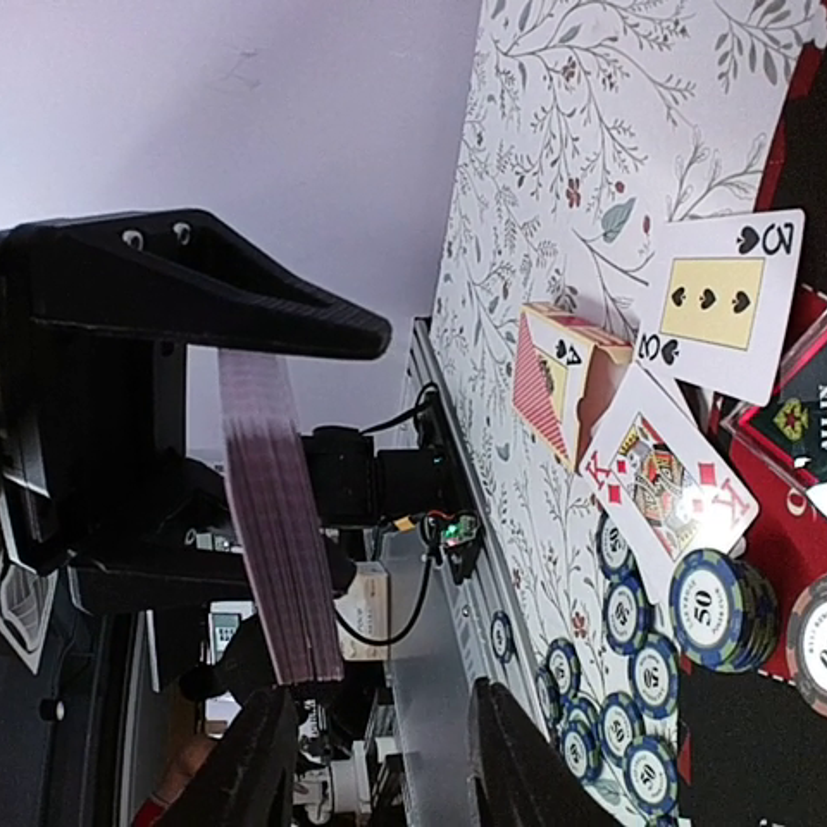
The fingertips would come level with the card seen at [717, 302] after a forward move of 11.7 centimeters.
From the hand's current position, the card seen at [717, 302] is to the right.
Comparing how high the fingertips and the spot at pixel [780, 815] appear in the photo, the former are higher.
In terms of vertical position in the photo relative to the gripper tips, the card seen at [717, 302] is further up.
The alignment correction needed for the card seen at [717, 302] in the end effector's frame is 12.2 centimeters right and 4.5 centimeters up.
